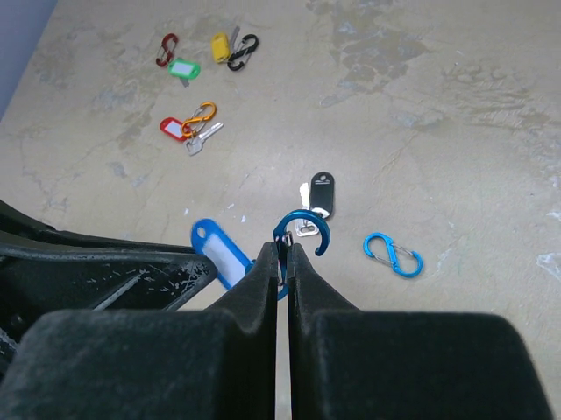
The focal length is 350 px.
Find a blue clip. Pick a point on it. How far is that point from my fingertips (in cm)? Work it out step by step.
Where the fingertips would meet: pixel (283, 251), depth ≈ 15.0 cm
Blue clip: pixel (390, 245), depth ≈ 29.2 cm
Ahead = object depth - fingertip depth = 29.2 - 15.0 = 14.2 cm
Right of the fingertips ≈ 9.0 cm
Down from the fingertips ≈ 1.0 cm
Straight-line distance = sqrt(ahead^2 + right^2 + down^2) = sqrt(14.2^2 + 9.0^2 + 1.0^2) = 16.8 cm
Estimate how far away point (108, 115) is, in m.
0.47
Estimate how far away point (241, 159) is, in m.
0.37
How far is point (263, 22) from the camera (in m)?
0.42
